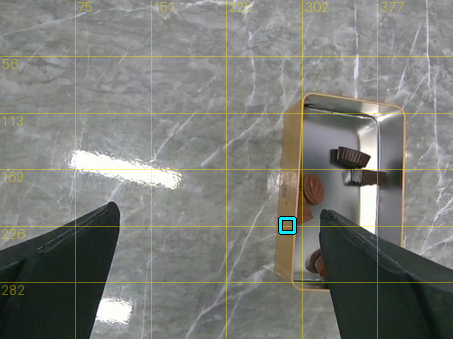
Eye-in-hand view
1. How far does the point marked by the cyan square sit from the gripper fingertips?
It measures 209 mm.
